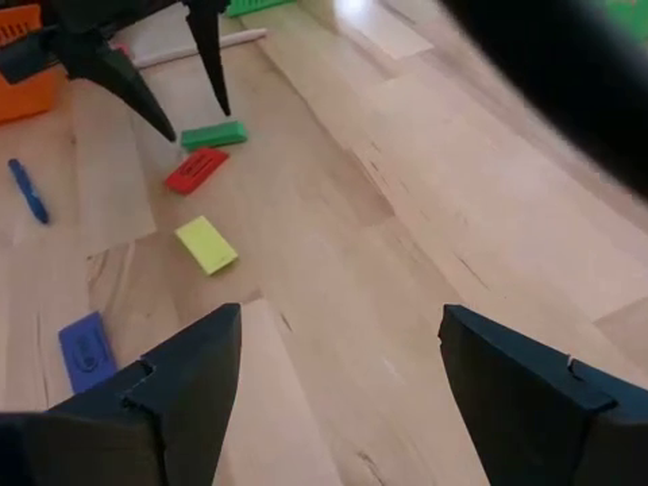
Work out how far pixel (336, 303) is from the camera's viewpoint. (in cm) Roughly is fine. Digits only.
23
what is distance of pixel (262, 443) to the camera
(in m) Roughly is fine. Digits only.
0.19
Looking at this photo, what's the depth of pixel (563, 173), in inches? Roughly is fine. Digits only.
11
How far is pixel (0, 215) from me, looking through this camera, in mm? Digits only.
299
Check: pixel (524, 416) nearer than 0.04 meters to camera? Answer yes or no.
No
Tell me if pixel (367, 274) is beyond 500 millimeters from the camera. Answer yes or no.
No
